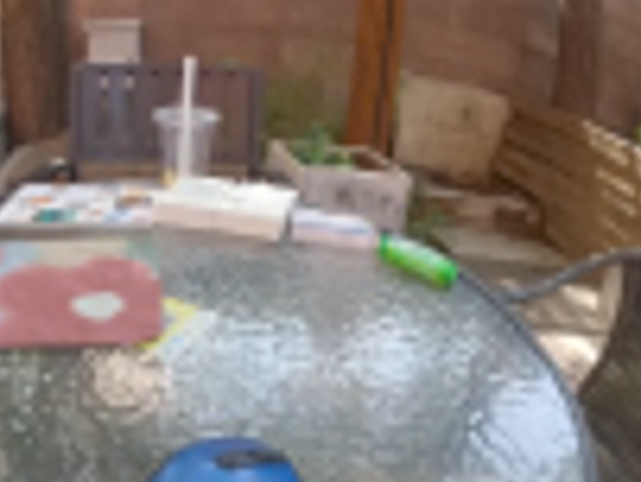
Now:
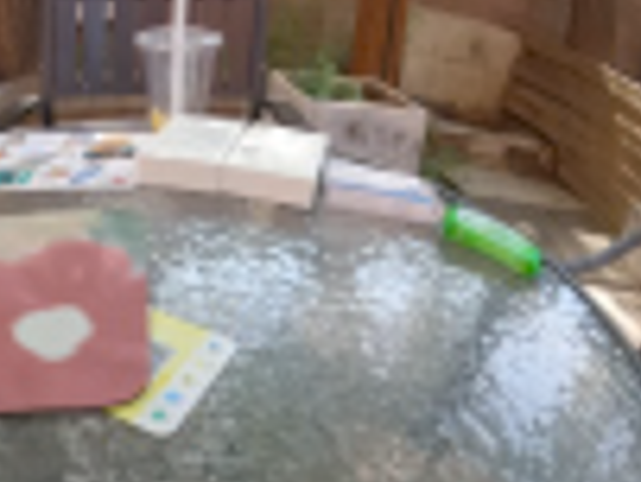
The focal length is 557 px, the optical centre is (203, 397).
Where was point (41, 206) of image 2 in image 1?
[84, 235]
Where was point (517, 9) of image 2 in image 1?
[506, 72]
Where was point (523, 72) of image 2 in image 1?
[512, 135]
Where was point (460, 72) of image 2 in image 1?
[452, 139]
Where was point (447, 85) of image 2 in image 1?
[440, 152]
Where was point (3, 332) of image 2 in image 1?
[64, 305]
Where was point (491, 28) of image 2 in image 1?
[481, 93]
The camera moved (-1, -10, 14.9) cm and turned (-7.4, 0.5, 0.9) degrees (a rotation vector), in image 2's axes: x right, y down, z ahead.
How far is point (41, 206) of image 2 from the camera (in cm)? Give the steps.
In image 1: (84, 235)
Lens distortion: too large to triangulate
Estimated depth ≈ 42.2 cm
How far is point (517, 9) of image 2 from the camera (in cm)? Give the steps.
In image 1: (506, 72)
Lens distortion: too large to triangulate
Estimated depth ≈ 250.5 cm
